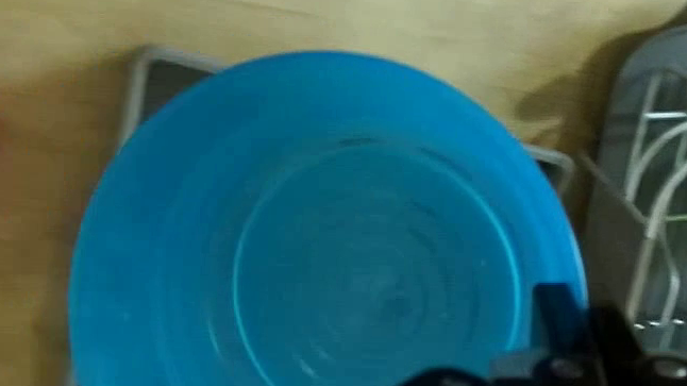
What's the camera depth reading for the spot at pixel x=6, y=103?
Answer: 17.4 inches
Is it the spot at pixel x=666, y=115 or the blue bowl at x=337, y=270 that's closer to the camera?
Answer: The blue bowl at x=337, y=270
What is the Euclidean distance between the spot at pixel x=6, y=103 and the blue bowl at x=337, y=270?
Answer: 11.9 inches
